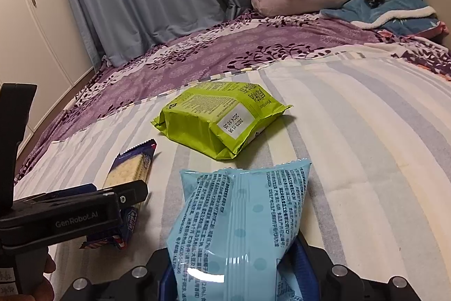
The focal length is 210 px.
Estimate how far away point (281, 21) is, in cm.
80.4
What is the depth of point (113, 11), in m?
0.889
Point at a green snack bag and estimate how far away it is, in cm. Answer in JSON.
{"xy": [219, 116], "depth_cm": 16.9}
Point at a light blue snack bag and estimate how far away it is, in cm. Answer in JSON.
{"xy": [240, 234], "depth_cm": 9.1}
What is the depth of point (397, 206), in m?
0.111
